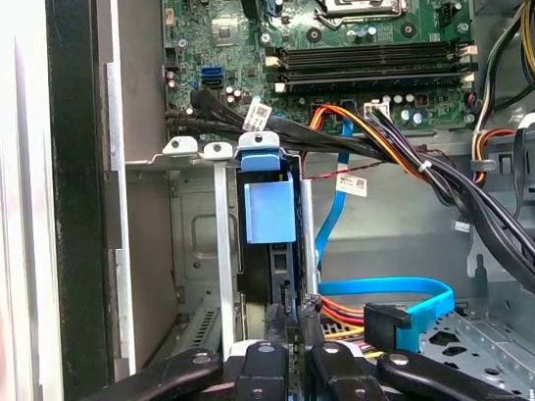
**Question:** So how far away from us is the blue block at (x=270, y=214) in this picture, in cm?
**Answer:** Estimated at 16.7 centimetres.

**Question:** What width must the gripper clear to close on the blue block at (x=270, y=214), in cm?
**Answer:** It's about 2.1 centimetres across.

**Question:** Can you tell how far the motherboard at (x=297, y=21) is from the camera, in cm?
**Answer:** I'd say 30.8 centimetres.

